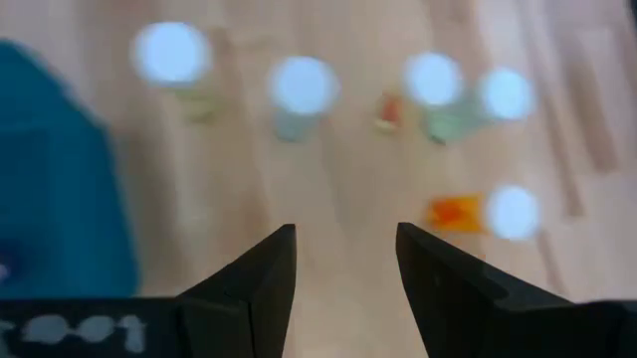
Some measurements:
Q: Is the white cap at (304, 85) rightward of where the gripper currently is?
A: no
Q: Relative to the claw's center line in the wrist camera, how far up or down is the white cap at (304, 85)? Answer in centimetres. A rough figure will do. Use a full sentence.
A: To line the gripper up with the white cap at (304, 85) in its own frame, it must move 5 centimetres up.
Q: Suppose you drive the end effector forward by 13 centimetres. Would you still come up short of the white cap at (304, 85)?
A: no
